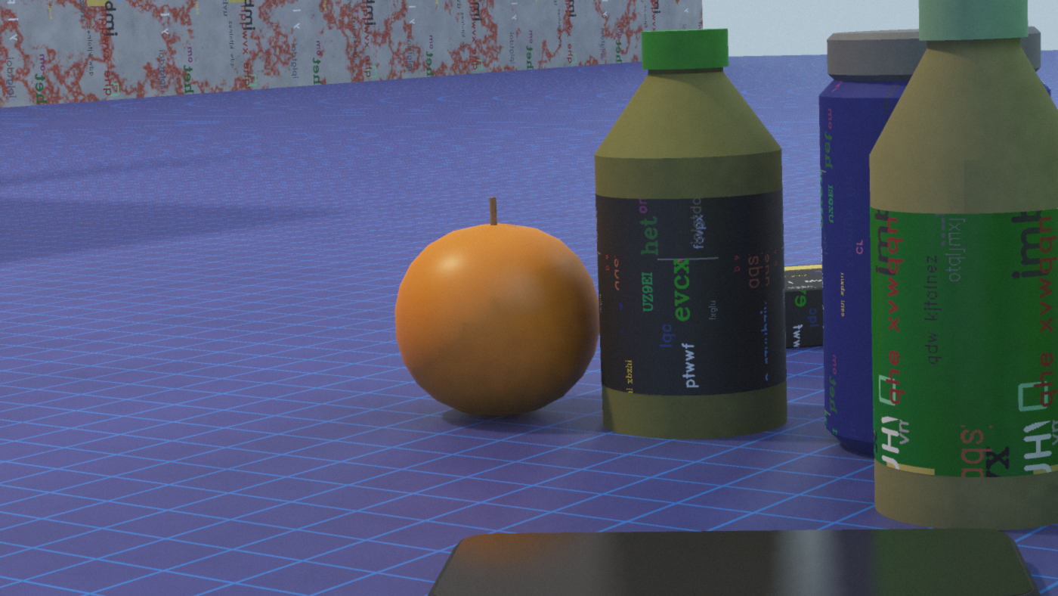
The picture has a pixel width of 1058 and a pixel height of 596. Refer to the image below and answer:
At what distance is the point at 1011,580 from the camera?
0.520m

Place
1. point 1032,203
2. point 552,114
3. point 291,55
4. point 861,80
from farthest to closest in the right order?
1. point 291,55
2. point 552,114
3. point 861,80
4. point 1032,203

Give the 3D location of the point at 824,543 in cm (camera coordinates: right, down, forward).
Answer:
(7.6, 6.3, 56.2)

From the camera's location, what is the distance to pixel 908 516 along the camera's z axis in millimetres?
614

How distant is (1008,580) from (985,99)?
5.64 inches

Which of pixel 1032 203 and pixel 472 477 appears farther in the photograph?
pixel 472 477

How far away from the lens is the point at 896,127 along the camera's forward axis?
0.609 meters

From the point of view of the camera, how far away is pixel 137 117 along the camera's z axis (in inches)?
137.23

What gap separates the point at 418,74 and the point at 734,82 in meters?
1.226

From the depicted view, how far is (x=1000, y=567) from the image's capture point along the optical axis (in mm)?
532

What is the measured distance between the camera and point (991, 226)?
0.592 metres

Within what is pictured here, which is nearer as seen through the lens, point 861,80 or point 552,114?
point 861,80

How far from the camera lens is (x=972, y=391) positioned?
598 millimetres

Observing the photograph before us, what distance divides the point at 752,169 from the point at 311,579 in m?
0.241

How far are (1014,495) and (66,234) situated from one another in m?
1.074

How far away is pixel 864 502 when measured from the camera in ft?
2.107

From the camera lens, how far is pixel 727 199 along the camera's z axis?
0.736 metres

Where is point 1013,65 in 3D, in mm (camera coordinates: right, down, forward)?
(133, -64, 602)

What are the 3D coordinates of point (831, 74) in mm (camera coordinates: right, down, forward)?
(97, -72, 704)

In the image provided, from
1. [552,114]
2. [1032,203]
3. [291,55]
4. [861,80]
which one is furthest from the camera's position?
[291,55]

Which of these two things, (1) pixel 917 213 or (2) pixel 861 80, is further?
(2) pixel 861 80

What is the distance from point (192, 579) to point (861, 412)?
0.761ft

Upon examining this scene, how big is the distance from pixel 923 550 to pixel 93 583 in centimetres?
21.7
